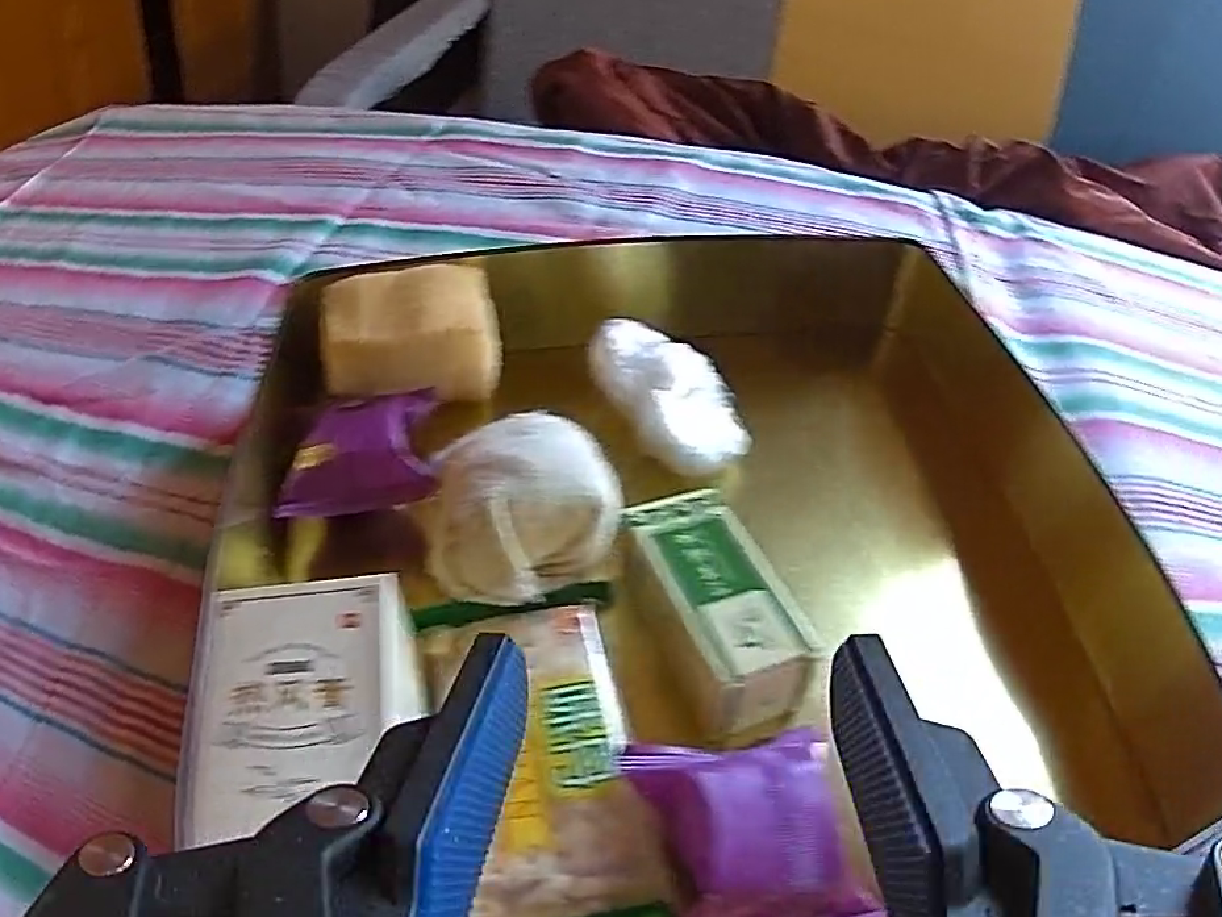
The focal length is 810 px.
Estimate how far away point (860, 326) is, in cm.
37.3
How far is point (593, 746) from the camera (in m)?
0.196
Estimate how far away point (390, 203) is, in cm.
44.2
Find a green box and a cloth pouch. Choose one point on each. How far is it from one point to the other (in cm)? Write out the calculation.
Green box: at (726, 605), depth ≈ 22.5 cm
Cloth pouch: at (533, 522), depth ≈ 22.3 cm
Difference across the image ≈ 5.9 cm
Depth difference = 22.5 - 22.3 = 0.2 cm
Distance = √(difference across the image² + depth difference²) = √(5.9² + 0.2²) = 5.9 cm
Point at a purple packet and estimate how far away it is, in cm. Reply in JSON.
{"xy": [359, 450], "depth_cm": 26.0}
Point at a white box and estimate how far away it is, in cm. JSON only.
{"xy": [300, 708], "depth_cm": 16.7}
